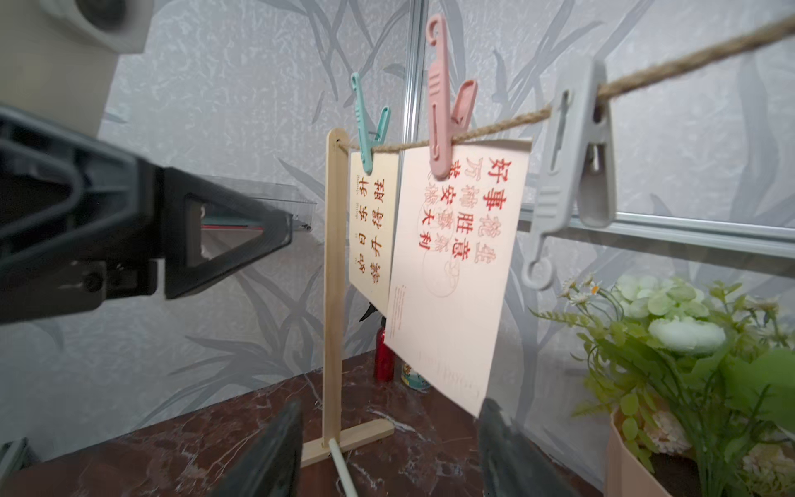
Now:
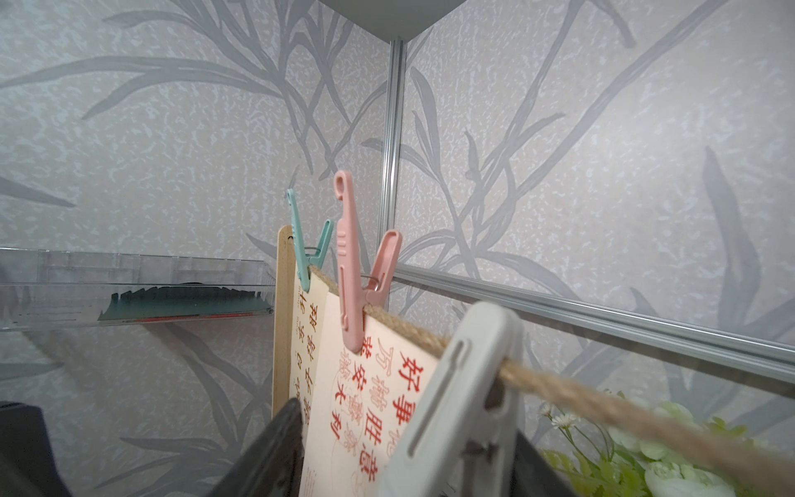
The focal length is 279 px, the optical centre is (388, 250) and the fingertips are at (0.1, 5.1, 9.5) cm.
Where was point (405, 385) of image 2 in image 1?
[495, 180]
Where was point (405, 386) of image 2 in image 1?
[494, 181]
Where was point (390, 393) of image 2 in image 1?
[480, 191]
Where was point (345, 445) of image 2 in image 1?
[436, 249]
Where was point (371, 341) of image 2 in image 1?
[459, 162]
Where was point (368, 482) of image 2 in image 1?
[461, 261]
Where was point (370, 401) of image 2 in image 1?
[460, 206]
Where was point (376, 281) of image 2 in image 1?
[456, 121]
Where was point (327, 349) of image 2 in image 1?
[408, 196]
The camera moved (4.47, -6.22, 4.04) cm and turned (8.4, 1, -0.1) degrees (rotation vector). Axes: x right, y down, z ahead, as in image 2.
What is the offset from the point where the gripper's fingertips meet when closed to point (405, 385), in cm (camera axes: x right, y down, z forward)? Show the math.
Same point in image 1: (495, 180)
Lens distortion: small, but non-square pixels can throw off triangulation
Depth: about 10.9 cm
Right of the camera: about 0.7 cm
Down from the camera: about 4.9 cm
Offset = (right, down, depth) - fingertips = (0.7, 4.9, 10.9) - (0.1, 5.1, 9.5) = (0.6, -0.2, 1.4) cm
Would closing now pinch that exact spot? maybe
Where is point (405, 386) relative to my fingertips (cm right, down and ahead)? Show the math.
Same point in image 1: (494, 181)
Lens distortion: small, but non-square pixels can throw off triangulation
Depth: about 10.9 cm
Right of the camera: about 0.7 cm
Down from the camera: about 5.0 cm
Offset = (right, down, depth) - fingertips = (0.7, 5.0, 10.9) - (0.1, 5.1, 9.5) = (0.6, -0.1, 1.4) cm
Would closing now pinch that exact spot? maybe
